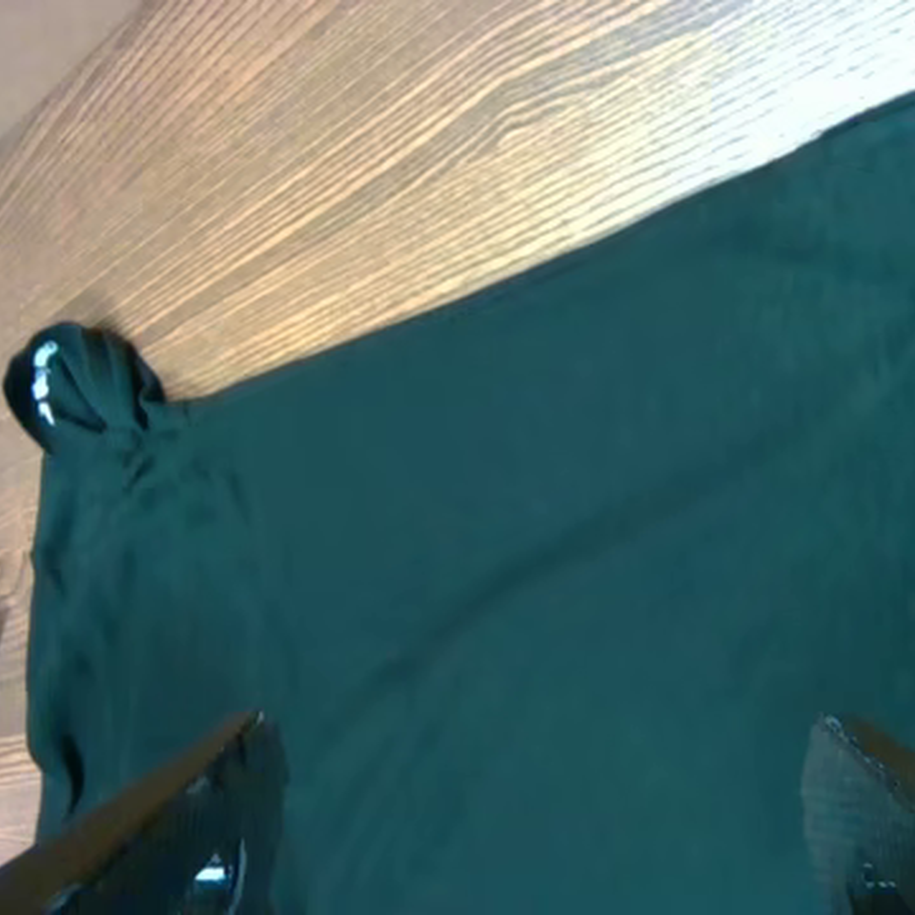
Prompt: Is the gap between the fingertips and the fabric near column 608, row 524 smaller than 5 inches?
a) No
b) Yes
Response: a

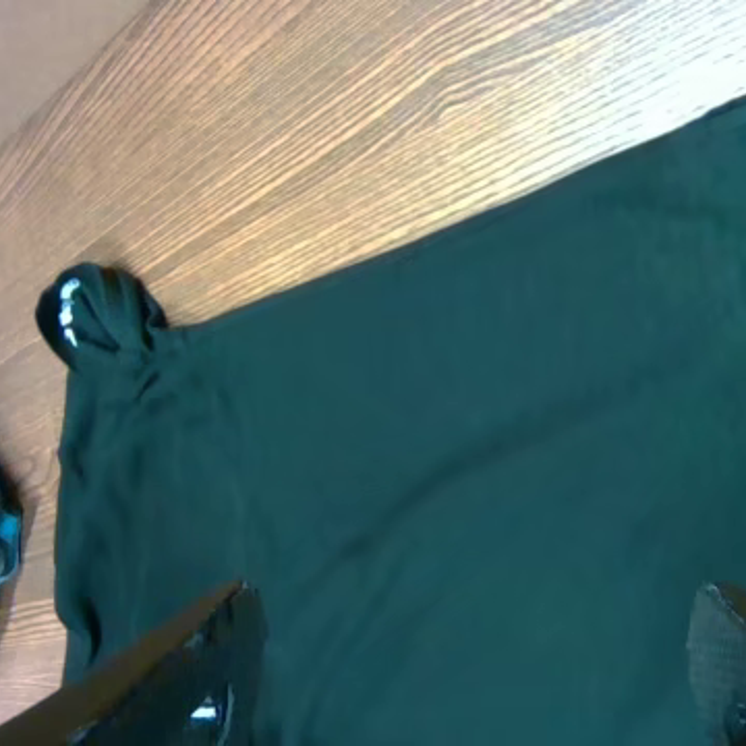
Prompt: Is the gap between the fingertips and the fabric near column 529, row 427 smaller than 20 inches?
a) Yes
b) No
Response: a

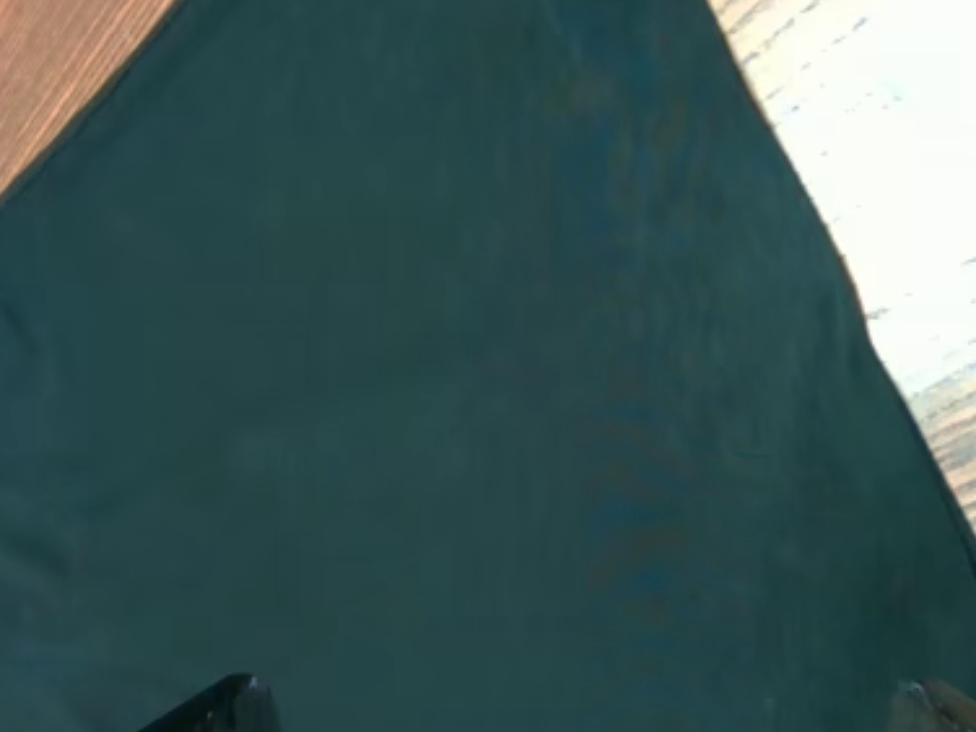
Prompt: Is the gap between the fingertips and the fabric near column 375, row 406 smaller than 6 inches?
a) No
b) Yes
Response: a

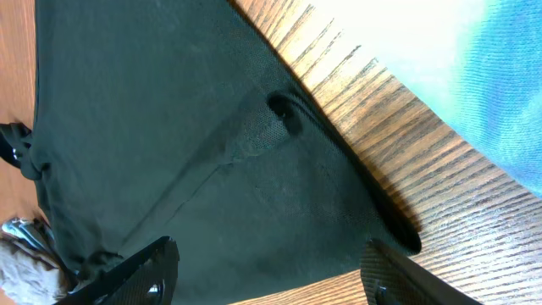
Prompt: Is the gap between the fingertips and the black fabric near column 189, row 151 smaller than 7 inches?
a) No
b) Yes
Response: b

